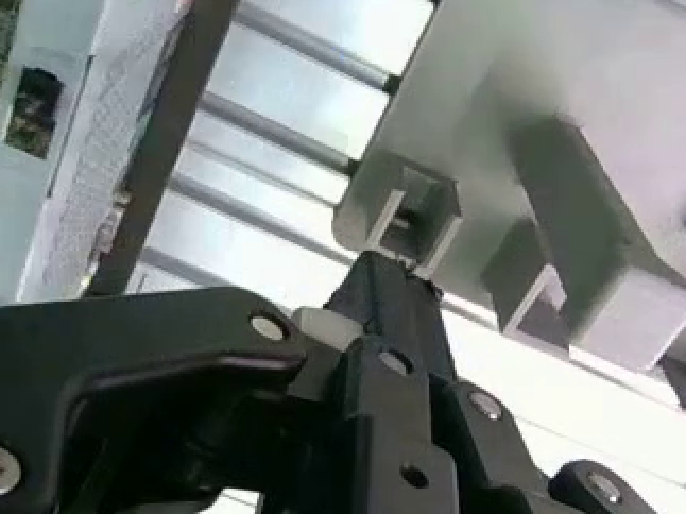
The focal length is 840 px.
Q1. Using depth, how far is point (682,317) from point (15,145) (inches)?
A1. 7.0 in

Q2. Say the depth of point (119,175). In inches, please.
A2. 12.7 in

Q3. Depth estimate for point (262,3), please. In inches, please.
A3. 13.4 in

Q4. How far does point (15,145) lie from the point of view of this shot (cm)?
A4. 19.2 cm

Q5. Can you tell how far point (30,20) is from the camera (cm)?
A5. 17.9 cm

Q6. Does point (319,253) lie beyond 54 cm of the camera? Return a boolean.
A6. false

